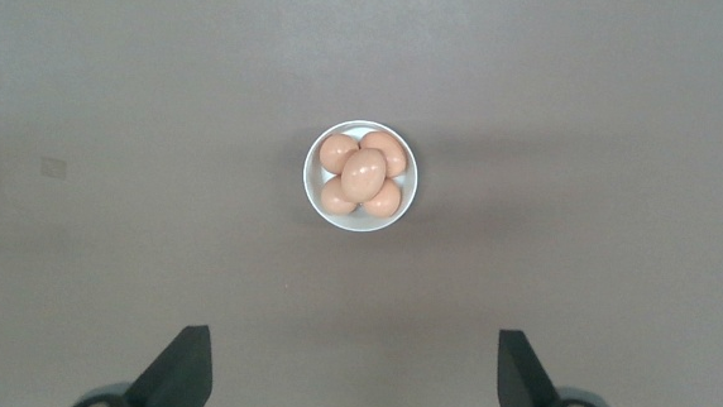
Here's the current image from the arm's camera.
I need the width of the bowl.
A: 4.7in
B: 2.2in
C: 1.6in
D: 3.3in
A: 4.7in
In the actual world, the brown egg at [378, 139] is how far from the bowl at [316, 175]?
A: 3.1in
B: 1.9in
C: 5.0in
A: 3.1in
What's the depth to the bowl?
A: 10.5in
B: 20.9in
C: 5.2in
B: 20.9in
